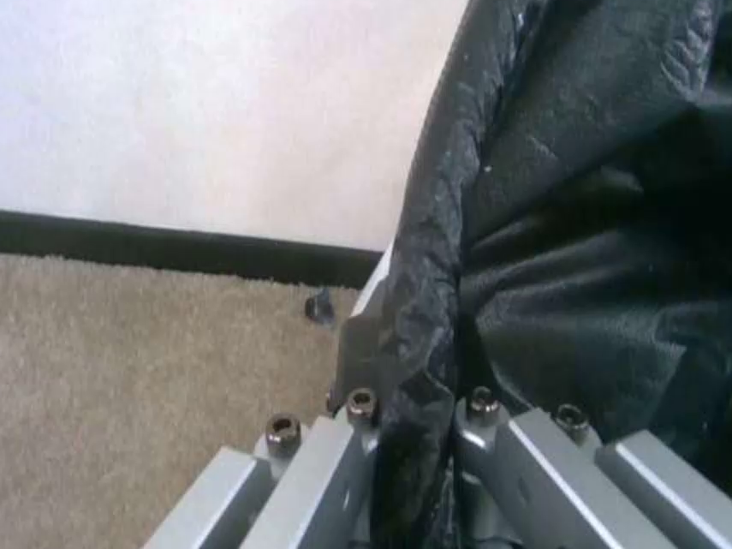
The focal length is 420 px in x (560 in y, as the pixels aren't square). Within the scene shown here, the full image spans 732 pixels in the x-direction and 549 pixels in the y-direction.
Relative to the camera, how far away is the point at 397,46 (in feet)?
1.318

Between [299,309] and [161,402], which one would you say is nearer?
[161,402]

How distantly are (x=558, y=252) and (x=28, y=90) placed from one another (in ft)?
1.666

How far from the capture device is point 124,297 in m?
0.531

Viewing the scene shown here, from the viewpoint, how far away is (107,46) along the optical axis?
39.5 cm

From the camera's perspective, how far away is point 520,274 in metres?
0.166

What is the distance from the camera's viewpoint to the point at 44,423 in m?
0.444

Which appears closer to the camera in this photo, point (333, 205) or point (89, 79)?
point (89, 79)

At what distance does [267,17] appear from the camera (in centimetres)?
38.2

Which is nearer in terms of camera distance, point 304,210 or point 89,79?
point 89,79

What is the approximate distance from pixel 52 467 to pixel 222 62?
1.158 feet

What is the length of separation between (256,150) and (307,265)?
14.5 cm

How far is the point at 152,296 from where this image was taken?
1.766 ft

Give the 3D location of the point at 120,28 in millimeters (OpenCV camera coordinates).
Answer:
(-229, -172, 384)

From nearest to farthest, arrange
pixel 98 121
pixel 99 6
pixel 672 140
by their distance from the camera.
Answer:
pixel 672 140 < pixel 99 6 < pixel 98 121

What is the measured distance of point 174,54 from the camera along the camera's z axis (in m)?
0.401

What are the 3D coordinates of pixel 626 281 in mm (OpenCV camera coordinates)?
(106, 2, 168)

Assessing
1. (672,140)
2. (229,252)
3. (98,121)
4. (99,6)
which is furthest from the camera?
(229,252)

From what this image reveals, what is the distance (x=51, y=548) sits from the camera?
0.389 meters

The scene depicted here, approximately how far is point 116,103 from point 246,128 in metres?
0.133

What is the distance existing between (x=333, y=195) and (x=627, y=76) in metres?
0.397

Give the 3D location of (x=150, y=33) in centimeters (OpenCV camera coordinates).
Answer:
(-20.2, -17.0, 38.8)

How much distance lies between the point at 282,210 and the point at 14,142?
294mm
